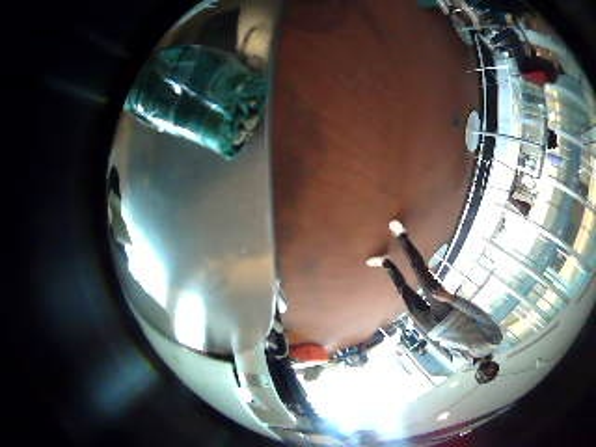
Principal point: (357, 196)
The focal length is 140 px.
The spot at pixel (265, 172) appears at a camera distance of 0.073 metres.
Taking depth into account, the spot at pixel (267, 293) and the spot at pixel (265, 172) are 0.108 metres apart.
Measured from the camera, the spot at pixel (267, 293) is 0.096 metres away.
